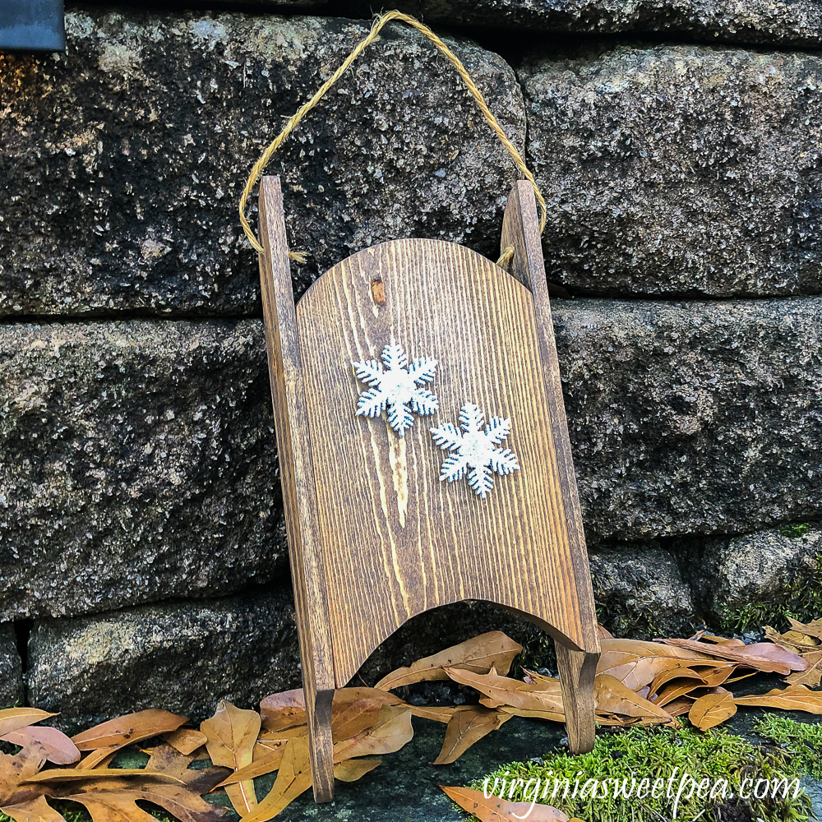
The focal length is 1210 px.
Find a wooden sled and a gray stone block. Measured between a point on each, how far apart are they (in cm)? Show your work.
Wooden sled: pixel (393, 482), depth ≈ 71.9 cm
Gray stone block: pixel (164, 658), depth ≈ 80.9 cm
Difference in the image plane ≈ 19.7 cm
Depth difference = 80.9 - 71.9 = 9.0 cm
Distance = √(difference in the image plane² + depth difference²) = √(19.7² + 9.0²) = 21.7 cm
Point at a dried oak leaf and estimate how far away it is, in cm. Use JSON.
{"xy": [749, 654], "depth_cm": 84.4}
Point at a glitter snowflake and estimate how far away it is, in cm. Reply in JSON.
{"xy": [396, 387], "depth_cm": 72.5}
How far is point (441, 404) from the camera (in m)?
0.74
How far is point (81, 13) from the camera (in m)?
0.76
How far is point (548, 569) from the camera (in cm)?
73.1
